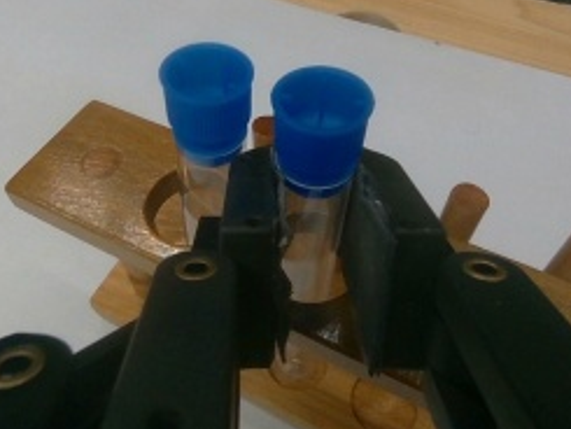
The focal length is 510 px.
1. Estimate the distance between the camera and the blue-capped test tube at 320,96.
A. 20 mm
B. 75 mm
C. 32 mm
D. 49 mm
B.
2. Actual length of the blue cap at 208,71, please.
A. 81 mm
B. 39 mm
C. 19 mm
C.
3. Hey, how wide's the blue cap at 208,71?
12 mm.
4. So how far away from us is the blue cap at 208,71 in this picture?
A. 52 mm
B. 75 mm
B.
